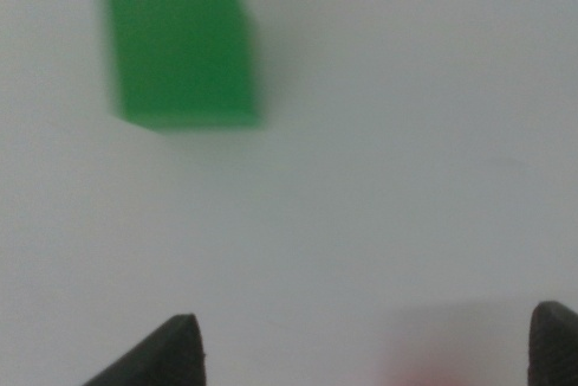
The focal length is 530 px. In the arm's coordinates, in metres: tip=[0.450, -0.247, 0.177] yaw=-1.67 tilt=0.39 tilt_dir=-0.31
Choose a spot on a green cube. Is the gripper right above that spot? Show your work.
Green cube: at (182, 43)
Spot straight below the gripper: (342, 273)
Gap right in the image: about -0.060 m
Gap up in the image: about 0.098 m
Image right, in the arm's axes = (cos(yaw), sin(yaw)) = (cos(-1.67), sin(-1.67)) = (-0.099, -0.995)
Image up, in the arm's axes = (-sin(yaw), cos(yaw)) = (0.995, -0.099)
Move = gap right * image right + gap up * image up = -0.060 * (-0.099, -0.995) + 0.098 * (0.995, -0.099) = (0.103, 0.050) m
Target = tip + move = (0.450, -0.247) + (0.103, 0.050) = (0.553, -0.197) m
Distance to move = sqrt(0.103^2 + 0.050^2) = 0.114 m
Lined up (within 0.02 m)? 0.114 >= 0.02, so no
